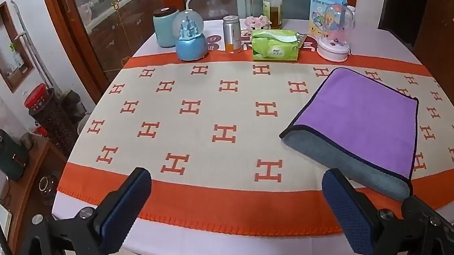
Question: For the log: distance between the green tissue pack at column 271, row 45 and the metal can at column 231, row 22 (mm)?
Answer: 138 mm.

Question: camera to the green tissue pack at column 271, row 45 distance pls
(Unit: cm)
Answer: 54.5 cm.

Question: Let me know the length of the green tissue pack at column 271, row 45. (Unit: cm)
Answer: 14.0 cm.

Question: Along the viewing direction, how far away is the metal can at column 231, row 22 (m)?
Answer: 0.564 m.

